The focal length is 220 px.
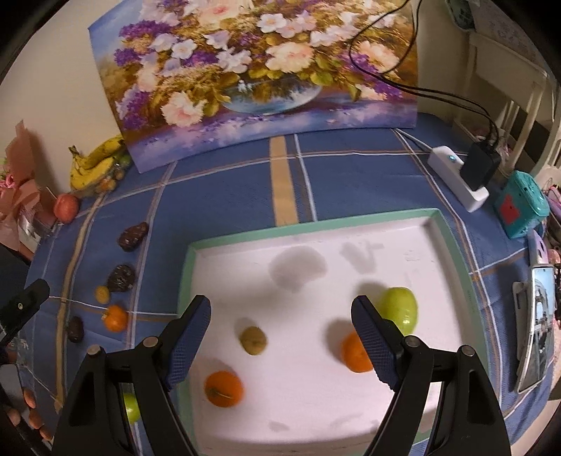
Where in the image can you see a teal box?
(521, 207)

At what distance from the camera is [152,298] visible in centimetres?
23.1

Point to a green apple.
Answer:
(401, 309)

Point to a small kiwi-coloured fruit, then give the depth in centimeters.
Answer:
(252, 340), 17.3 centimeters

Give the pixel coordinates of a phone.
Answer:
(536, 326)

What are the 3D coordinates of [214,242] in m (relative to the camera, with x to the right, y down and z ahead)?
(-0.071, 0.002, 0.228)

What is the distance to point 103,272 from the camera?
0.263 m

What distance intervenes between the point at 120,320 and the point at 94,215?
30.1 centimetres

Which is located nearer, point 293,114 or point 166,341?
point 166,341

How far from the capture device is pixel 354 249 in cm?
22.4

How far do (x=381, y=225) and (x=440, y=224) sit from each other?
77mm

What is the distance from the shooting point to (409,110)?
303 millimetres

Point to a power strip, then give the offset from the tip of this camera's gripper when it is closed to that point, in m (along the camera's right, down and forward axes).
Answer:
(458, 176), offset (0.265, -0.131, 0.098)

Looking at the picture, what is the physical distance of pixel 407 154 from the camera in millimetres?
296

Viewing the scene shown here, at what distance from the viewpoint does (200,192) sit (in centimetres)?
30.6

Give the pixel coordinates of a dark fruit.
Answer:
(75, 329)

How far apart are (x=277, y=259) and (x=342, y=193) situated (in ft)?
0.389

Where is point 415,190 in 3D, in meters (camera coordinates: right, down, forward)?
(0.192, -0.071, 0.254)

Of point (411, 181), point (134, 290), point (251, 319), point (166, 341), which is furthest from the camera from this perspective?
point (411, 181)

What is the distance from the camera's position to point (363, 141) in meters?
0.321

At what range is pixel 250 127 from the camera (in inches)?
13.50

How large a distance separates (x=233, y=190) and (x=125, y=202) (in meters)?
0.243

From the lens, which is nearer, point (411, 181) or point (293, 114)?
point (411, 181)
